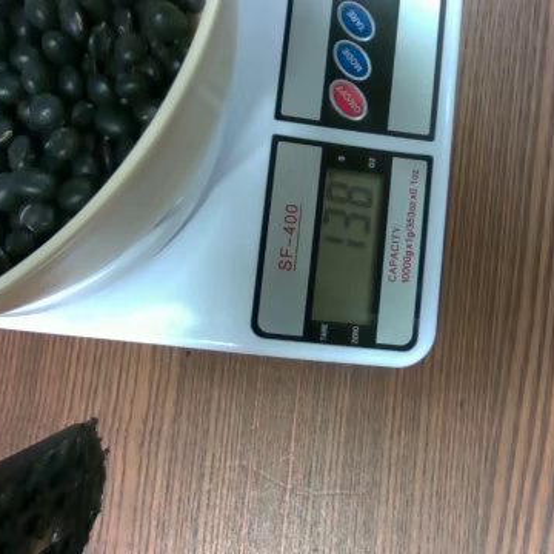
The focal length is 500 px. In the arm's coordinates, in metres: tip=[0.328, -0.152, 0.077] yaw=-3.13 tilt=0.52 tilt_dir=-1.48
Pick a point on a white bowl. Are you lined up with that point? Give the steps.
White bowl: pixel (156, 185)
Going straight down, the gripper lands at: (355, 386)
Gap right in the picture ≈ -0.038 m
Gap up in the picture ≈ 0.052 m
Picture right, in the arm's axes = (cos(yaw), sin(yaw)) = (cos(-3.13), sin(-3.13)) = (-1.000, -0.012)
Picture up, in the arm's axes = (-sin(yaw), cos(yaw)) = (0.012, -1.000)
Move = gap right × picture right + gap up × picture up = -0.038 × (-1.000, -0.012) + 0.052 × (0.012, -1.000) = (0.039, -0.052) m
Target = tip + move = (0.328, -0.152) + (0.039, -0.052) = (0.367, -0.204) m
Length of the move = √(0.039² + (-0.052)²) = 0.065 m
Lined up (within 0.02 m)? 0.065 ≥ 0.02, so no
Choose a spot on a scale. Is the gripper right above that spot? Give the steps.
Scale: pixel (296, 270)
Going straight down, the gripper lands at: (355, 386)
Gap right in the picture ≈ -0.020 m
Gap up in the picture ≈ 0.041 m
Picture right, in the arm's axes = (cos(yaw), sin(yaw)) = (cos(-3.13), sin(-3.13)) = (-1.000, -0.012)
Picture up, in the arm's axes = (-sin(yaw), cos(yaw)) = (0.012, -1.000)
Move = gap right × picture right + gap up × picture up = -0.020 × (-1.000, -0.012) + 0.041 × (0.012, -1.000) = (0.020, -0.041) m
Target = tip + move = (0.328, -0.152) + (0.020, -0.041) = (0.348, -0.193) m
Length of the move = √(0.020² + (-0.041)²) = 0.046 m
Lined up (within 0.02 m)? 0.046 ≥ 0.02, so no
